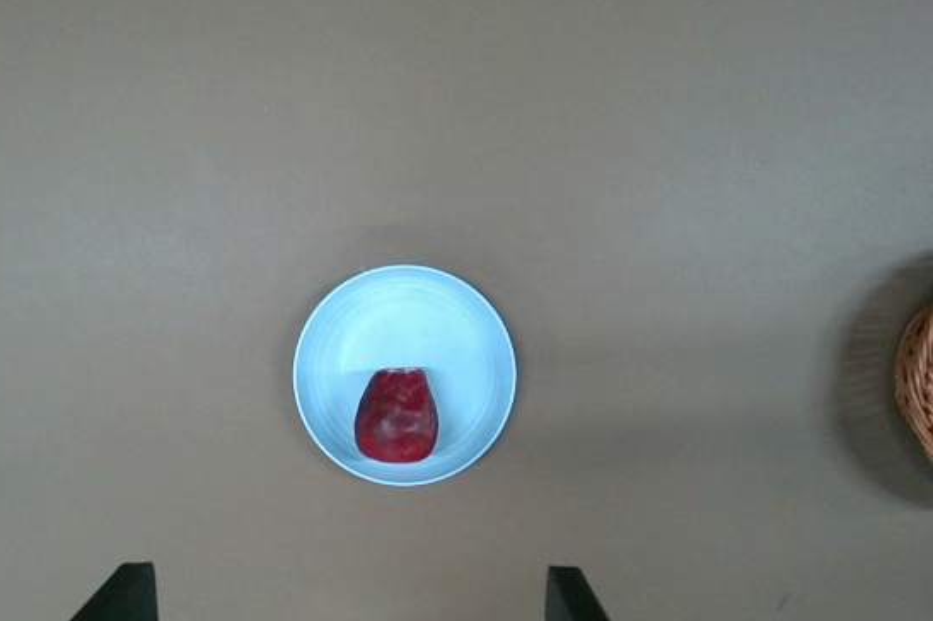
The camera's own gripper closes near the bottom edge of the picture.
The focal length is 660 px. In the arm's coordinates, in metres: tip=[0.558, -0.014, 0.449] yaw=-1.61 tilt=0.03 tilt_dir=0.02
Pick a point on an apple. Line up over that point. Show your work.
Apple: pixel (396, 415)
Going straight down, the gripper lands at: (382, 401)
Error right in the image ≈ 0.012 m
Error up in the image ≈ -0.011 m
Image right, in the arm's axes = (cos(yaw), sin(yaw)) = (cos(-1.61), sin(-1.61)) = (-0.039, -0.999)
Image up, in the arm's axes = (-sin(yaw), cos(yaw)) = (0.999, -0.039)
Move = error right × image right + error up × image up = 0.012 × (-0.039, -0.999) + (-0.011) × (0.999, -0.039) = (-0.011, -0.012) m
Goal = tip + move = (0.558, -0.014) + (-0.011, -0.012) = (0.547, -0.026) m
Distance to move = √((-0.011)² + (-0.012)²) = 0.016 m
Lined up already (within 0.02 m)? 0.016 < 0.02, so yes
